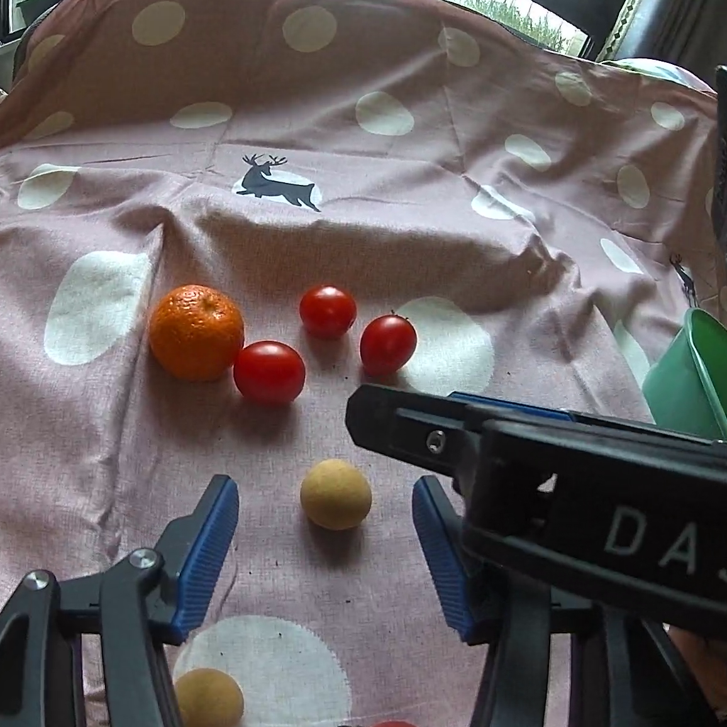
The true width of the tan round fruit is 27 mm.
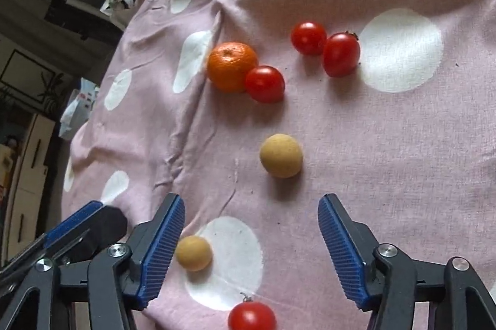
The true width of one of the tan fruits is 27 mm.
